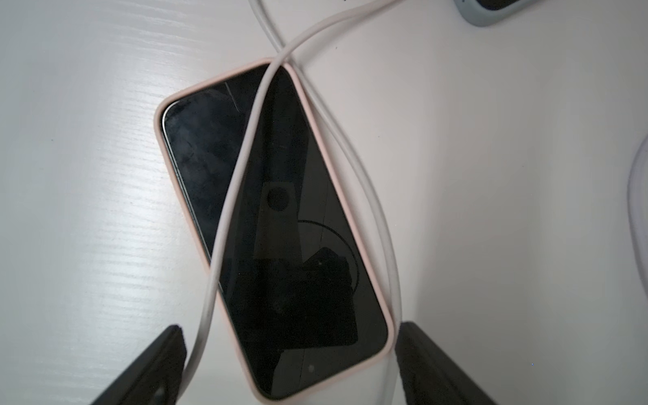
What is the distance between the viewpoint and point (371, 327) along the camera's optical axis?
149 mm

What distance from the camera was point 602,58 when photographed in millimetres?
177

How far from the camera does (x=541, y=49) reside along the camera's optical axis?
171mm

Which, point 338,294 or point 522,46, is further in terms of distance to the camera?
point 522,46

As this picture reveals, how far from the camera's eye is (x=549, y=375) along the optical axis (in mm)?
171

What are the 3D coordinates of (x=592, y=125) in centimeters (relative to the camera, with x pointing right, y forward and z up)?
(15.5, 17.6, 4.2)

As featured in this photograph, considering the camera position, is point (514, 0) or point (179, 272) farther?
point (514, 0)

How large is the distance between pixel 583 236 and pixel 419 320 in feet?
0.343

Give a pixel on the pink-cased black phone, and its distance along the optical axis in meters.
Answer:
(295, 241), 0.143 meters

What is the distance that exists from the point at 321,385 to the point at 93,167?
15.9 cm

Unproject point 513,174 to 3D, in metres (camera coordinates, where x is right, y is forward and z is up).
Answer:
(0.106, 0.168, 0.015)

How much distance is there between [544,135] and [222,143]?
0.600 feet

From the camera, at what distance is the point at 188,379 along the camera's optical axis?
0.139m

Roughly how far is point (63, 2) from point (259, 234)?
0.160m

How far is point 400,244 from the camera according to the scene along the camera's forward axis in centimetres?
15.8

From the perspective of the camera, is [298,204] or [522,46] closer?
[298,204]

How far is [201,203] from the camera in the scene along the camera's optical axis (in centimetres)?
13.7

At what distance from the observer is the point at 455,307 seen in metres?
0.163
